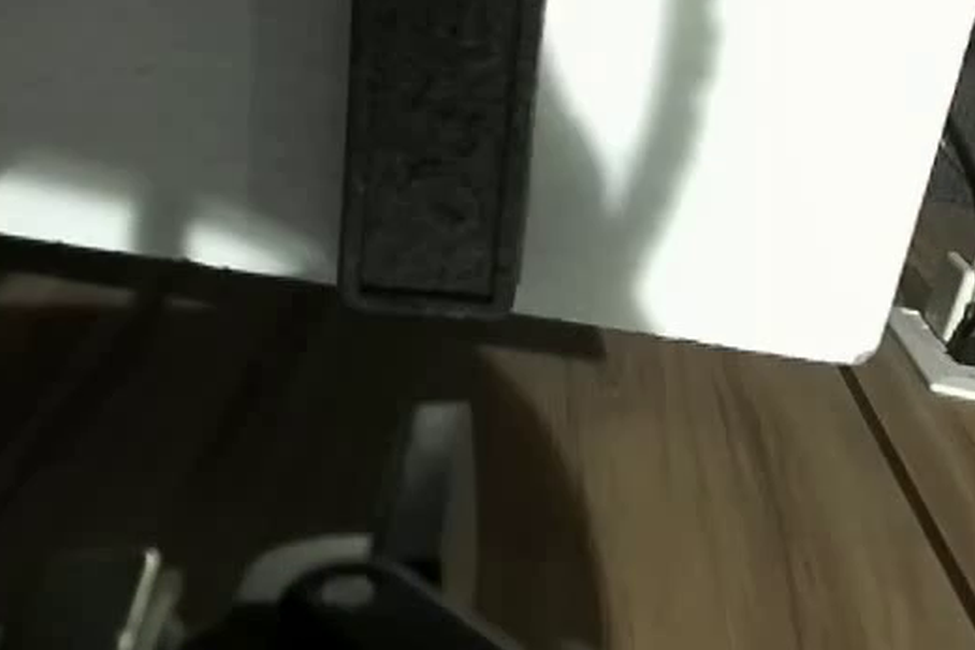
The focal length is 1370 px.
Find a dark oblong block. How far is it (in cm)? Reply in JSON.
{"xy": [446, 83], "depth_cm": 37.9}
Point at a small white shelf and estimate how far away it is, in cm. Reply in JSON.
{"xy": [120, 8], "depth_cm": 38.4}
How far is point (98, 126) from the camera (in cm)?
39.3
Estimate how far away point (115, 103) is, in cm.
39.2
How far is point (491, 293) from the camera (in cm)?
39.5
